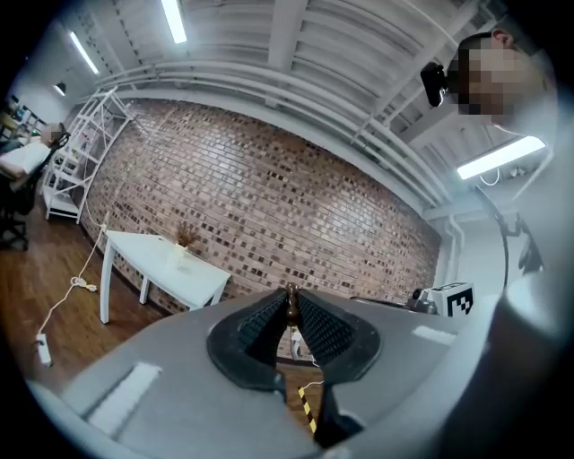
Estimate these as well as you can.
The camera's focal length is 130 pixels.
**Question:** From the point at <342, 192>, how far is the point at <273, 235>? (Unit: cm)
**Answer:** Approximately 87.4 cm.

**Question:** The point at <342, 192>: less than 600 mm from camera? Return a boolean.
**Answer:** false

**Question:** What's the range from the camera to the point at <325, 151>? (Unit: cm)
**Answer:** That's 142.2 cm.

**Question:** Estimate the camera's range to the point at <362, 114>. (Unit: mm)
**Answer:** I'd say 966 mm.

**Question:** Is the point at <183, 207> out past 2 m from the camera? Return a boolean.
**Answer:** false

